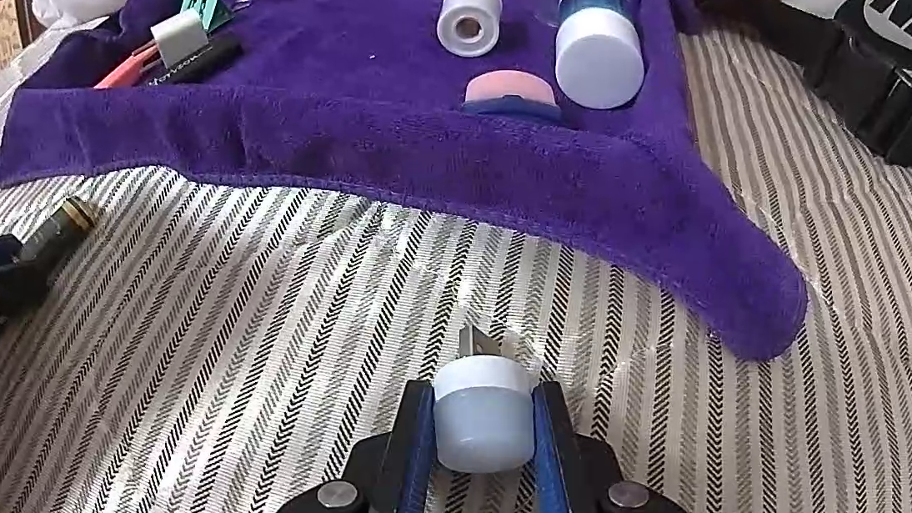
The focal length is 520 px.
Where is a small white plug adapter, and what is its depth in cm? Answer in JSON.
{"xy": [481, 417], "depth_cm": 10.8}
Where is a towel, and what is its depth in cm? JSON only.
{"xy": [339, 100], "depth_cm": 15.0}
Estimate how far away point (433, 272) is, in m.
0.155
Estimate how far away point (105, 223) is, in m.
0.171
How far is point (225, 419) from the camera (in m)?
0.124
